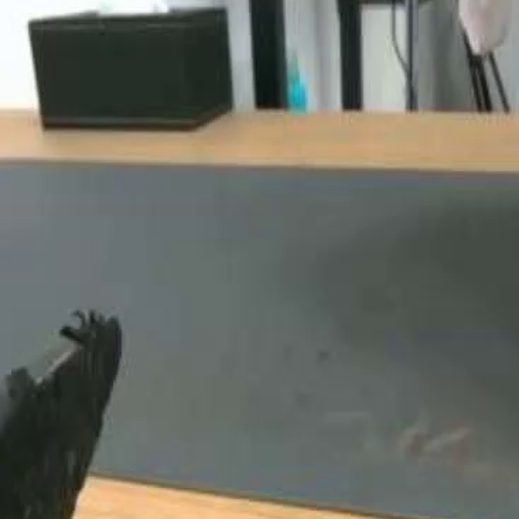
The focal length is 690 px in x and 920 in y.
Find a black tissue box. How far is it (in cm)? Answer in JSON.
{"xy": [108, 70], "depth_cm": 79.9}
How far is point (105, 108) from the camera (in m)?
0.815
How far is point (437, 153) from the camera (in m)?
0.671
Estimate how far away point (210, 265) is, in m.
0.459
